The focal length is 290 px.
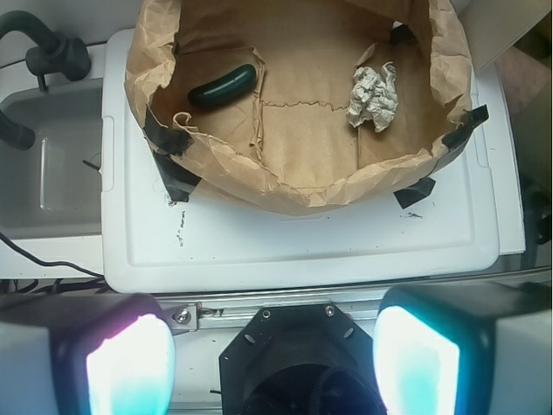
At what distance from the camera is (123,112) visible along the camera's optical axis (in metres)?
0.304

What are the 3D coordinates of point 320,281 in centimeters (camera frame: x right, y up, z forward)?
(5.8, -6.9, 28.2)

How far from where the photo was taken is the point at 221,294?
286mm

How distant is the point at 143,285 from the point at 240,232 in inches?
4.44

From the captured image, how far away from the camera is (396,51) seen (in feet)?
0.952

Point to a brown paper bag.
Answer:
(285,185)

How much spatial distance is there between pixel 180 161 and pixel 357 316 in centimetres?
22.4

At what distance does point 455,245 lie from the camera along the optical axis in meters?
0.282

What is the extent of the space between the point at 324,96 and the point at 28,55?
0.330 meters

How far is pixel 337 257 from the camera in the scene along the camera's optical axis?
285mm

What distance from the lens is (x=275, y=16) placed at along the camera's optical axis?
0.945ft

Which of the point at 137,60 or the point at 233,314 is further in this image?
the point at 233,314

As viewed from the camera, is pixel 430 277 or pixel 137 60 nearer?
pixel 137 60

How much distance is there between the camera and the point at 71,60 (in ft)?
0.966

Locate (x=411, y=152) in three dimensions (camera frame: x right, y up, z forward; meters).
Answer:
(0.155, 0.061, 0.290)

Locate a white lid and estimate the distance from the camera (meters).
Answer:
[302, 246], 0.286 meters

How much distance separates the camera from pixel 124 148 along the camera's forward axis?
0.300 meters

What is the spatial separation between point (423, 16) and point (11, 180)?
1.481 feet

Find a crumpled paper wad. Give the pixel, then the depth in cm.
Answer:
[372,97], 26.2 cm

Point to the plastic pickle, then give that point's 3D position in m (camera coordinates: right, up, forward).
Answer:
[224,86], at (-0.039, 0.126, 0.285)
